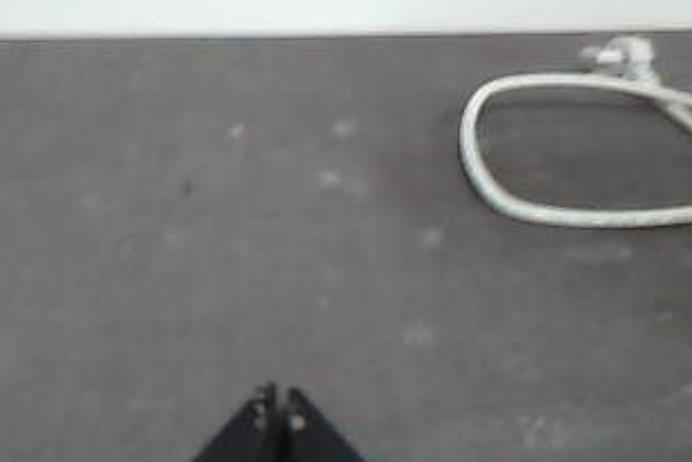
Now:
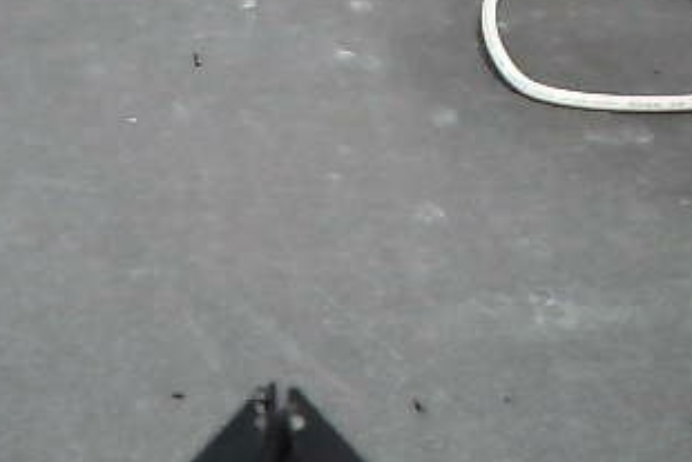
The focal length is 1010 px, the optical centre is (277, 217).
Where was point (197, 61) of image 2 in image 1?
[188, 190]
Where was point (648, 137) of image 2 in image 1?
[628, 252]
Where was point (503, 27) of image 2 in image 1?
[483, 148]
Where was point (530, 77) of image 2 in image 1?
[510, 196]
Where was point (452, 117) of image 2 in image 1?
[436, 237]
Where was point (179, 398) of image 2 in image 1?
out of view
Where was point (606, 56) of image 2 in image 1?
[583, 174]
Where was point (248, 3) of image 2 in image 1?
[236, 131]
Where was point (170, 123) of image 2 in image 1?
[163, 253]
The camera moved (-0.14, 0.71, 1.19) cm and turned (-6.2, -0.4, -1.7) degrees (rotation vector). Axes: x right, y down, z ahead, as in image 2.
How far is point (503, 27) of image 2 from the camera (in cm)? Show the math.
Match in image 1: (483, 148)
Lens distortion: small
With the camera's turn undone = (483, 148) rotated by (6.2, 0.4, 1.7) degrees = (497, 43)
Disparity in y = 43 − 27 = 16 px
Pixels from centre = 43 − 217 = -174 px
Depth = (focal length × move down − pixels from centre × move ahead) / disparity = (1010 × 0.71 − (-174) × 1.19) / 16 = (717.1 − (-207.06)) / 16 = 924.16 / 16 = 57.8 cm
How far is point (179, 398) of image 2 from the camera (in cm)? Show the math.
Match in image 1: out of view, so can't triangulate
Depth ≈ 30.9 cm
